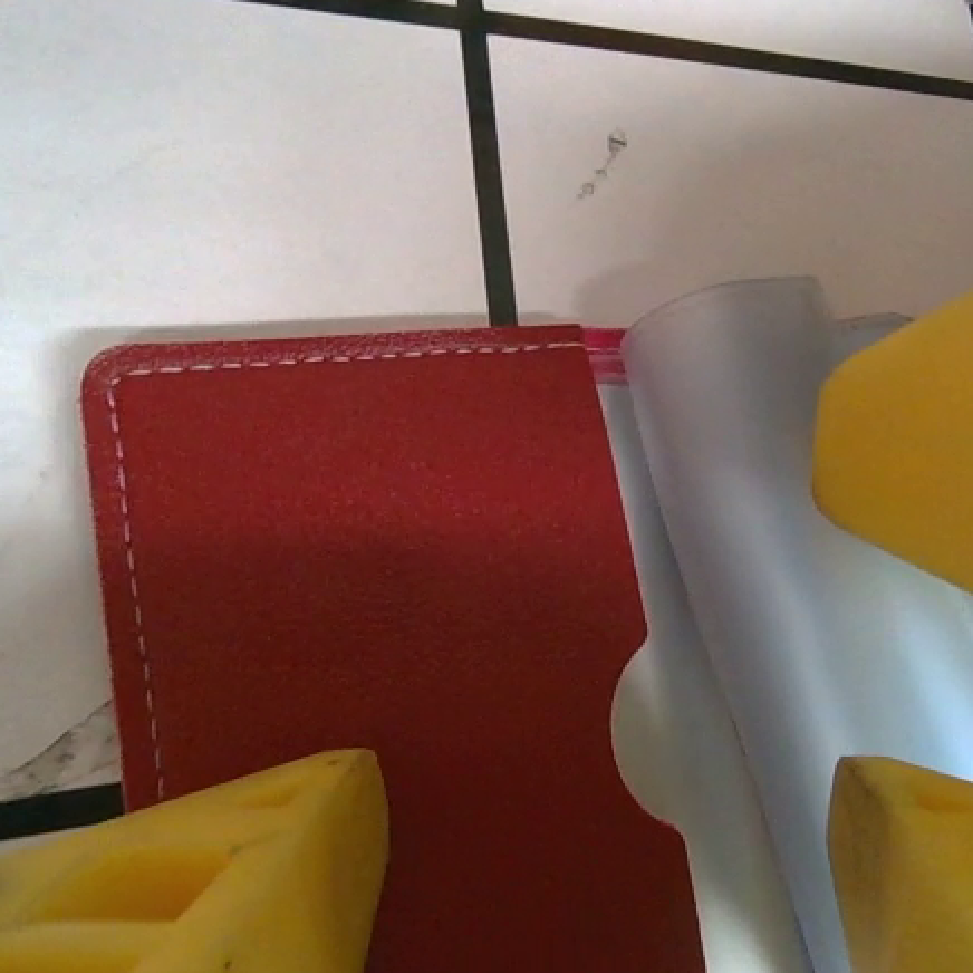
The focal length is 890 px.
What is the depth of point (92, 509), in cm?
9.7
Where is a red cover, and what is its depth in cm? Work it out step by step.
Location: (362, 536)
Opposite edges: (116, 708), (635, 650)
Size in pixels = √((635 − 116)² + (708 − 650)²) = 522 px
Actual size ≈ 5.7 cm
Distance from the camera = focal length × actual size ÷ size in pixels = 890 × 5.7 ÷ 522 = 9.7 cm
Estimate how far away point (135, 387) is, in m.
0.10
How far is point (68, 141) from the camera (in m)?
0.10
